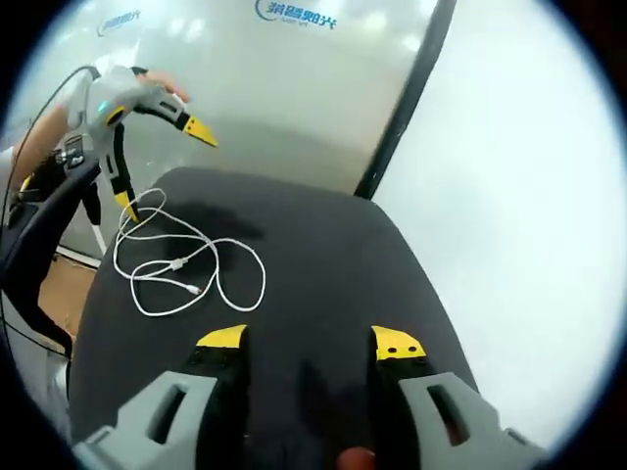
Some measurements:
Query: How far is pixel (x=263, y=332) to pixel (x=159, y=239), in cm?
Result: I'd say 24.4cm.
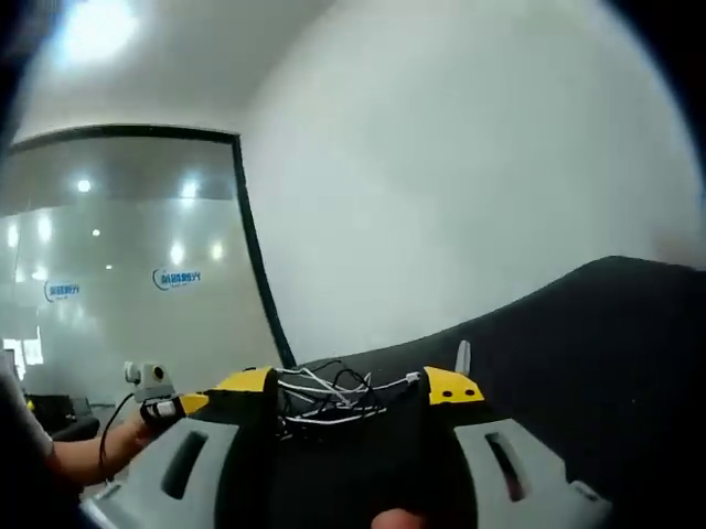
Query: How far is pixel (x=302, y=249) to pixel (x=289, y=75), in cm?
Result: I'd say 103.5cm.
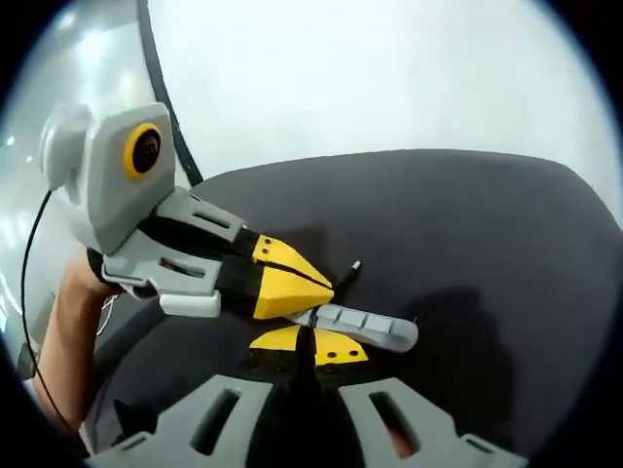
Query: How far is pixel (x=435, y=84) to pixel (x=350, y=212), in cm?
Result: I'd say 31.6cm.
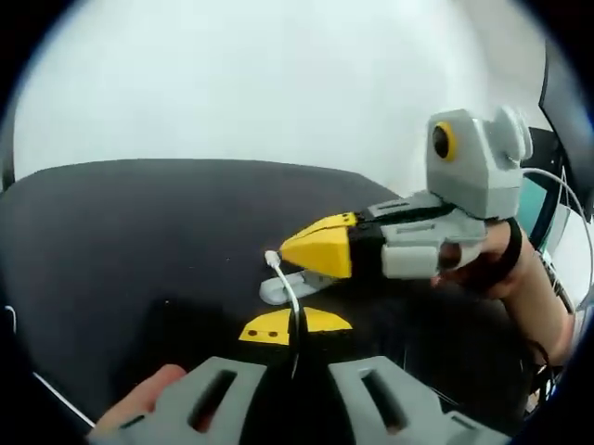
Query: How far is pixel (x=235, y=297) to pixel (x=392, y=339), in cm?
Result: I'd say 11.9cm.
